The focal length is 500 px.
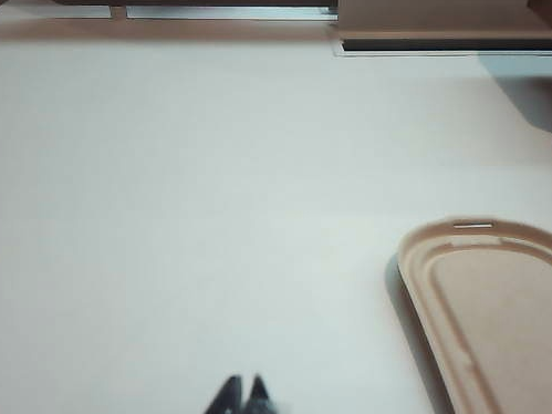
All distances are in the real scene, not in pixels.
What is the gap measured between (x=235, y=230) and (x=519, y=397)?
0.193 m

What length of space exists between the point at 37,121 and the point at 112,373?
314 mm

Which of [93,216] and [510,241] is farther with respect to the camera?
[93,216]

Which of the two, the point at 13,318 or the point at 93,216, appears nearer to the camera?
the point at 13,318

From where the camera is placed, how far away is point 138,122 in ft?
1.567

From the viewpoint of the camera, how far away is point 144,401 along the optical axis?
0.796ft

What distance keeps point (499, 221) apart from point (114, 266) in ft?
0.821

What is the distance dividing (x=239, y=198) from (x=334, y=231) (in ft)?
0.258

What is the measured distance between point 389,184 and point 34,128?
0.324 metres

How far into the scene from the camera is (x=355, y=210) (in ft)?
1.180

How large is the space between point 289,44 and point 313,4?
0.356 ft

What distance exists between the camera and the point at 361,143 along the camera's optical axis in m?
0.441

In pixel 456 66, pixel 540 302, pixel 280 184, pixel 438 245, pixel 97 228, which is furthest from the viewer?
pixel 456 66

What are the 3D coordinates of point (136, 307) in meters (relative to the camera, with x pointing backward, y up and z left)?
(-0.290, -0.057, 0.079)

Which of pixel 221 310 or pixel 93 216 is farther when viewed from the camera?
pixel 93 216

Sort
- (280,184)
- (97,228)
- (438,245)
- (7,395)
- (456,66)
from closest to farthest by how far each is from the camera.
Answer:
1. (7,395)
2. (438,245)
3. (97,228)
4. (280,184)
5. (456,66)

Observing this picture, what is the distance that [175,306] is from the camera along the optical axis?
11.42 inches

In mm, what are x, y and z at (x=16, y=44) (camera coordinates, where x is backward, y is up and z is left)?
(-656, 209, 334)

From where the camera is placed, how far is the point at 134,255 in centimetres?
32.6

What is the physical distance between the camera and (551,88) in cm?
53.5

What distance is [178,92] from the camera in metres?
0.533

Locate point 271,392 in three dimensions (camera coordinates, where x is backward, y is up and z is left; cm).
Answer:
(-24.4, -8.9, 0.2)

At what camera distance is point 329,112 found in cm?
49.2
